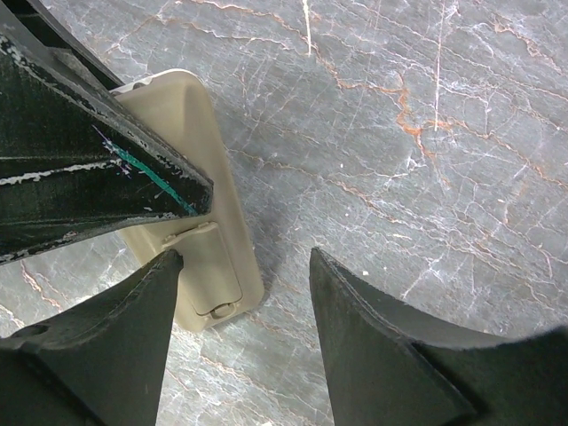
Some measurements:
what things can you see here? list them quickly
a pale remote-like object with a panel on its back, dark gripper parts, and a grey marble-look surface.
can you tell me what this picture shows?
a close-up of a robot or hand-held gripper over a pale remote-like object lying on a veined grey surface.
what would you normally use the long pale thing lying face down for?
probably controlling a device, like a remote
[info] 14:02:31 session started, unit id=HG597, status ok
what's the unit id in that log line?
HG597
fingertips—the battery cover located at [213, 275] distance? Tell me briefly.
2.5 cm from the fingertips.
